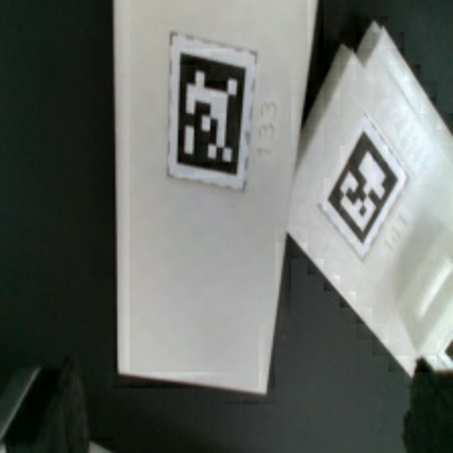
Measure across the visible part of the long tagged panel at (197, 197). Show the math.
Actual span: about 5.7 cm
Edges: (116, 197), (288, 197)
Span in pixels = 288 - 116 = 172 px
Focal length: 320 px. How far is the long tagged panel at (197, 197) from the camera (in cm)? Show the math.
Depth = focal length * actual span / span in pixels = 320 * 5.7 / 172 = 10.6 cm
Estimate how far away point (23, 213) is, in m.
0.139
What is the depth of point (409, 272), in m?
0.137
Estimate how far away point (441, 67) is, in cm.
12.8
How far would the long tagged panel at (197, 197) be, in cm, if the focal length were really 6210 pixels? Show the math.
Depth = focal length * actual span / span in pixels = 6210 * 5.7 / 172 = 205.8 cm
